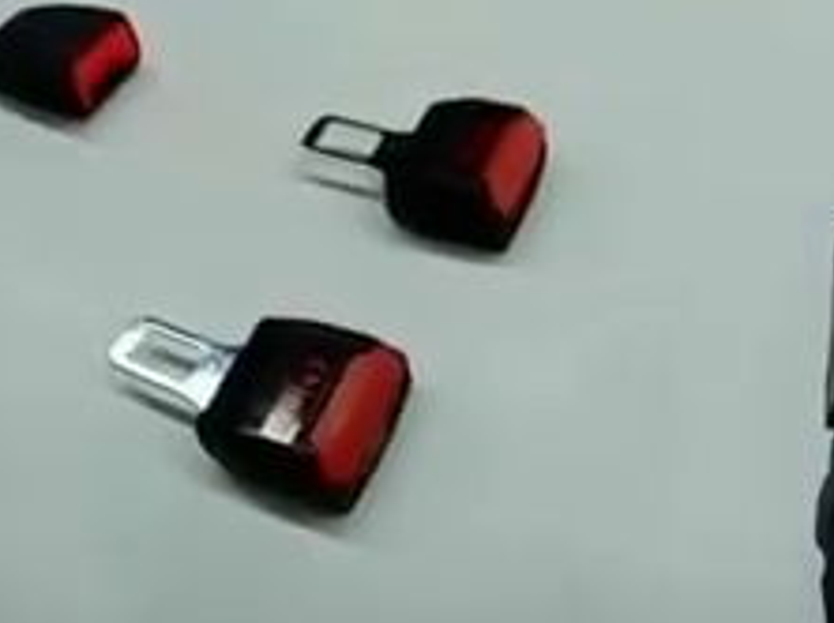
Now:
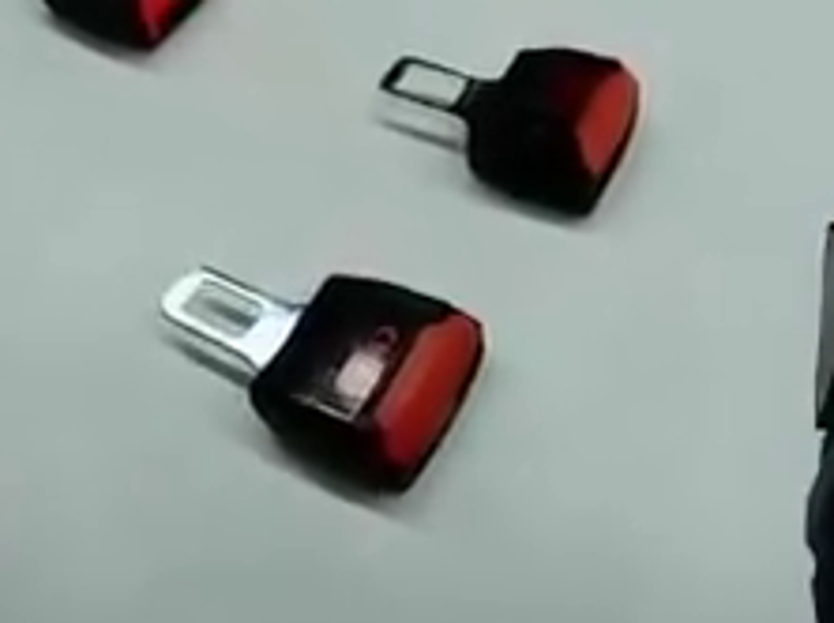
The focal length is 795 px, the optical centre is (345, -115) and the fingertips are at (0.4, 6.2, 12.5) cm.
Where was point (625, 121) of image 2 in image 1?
[533, 164]
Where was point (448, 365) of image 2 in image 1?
[378, 394]
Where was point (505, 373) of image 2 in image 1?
[434, 400]
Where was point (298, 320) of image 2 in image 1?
[235, 361]
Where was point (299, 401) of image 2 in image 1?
[240, 433]
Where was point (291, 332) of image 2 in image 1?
[228, 371]
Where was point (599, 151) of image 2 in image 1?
[509, 194]
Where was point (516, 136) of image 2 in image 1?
[429, 183]
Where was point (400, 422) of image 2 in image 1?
[336, 447]
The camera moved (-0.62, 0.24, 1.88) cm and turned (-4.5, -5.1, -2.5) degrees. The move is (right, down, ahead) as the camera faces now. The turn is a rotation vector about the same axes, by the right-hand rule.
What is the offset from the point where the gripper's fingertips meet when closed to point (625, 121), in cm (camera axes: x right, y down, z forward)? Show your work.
In image 1: (533, 164)
Lens distortion: too large to triangulate
Estimated depth ≈ 24.0 cm
Right of the camera ≈ 9.1 cm
Down from the camera ≈ 7.8 cm
Offset = (right, down, depth) − fingertips = (9.1, 7.8, 24.0) − (0.4, 6.2, 12.5) = (8.7, 1.6, 11.5) cm
Would closing now pinch that exact spot? no
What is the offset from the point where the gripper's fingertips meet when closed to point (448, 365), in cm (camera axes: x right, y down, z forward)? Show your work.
In image 1: (378, 394)
Lens distortion: too large to triangulate
Estimated depth ≈ 17.0 cm
Right of the camera ≈ 2.6 cm
Down from the camera ≈ 12.0 cm
Offset = (right, down, depth) − fingertips = (2.6, 12.0, 17.0) − (0.4, 6.2, 12.5) = (2.2, 5.8, 4.5) cm
Would closing now pinch that exact spot? no
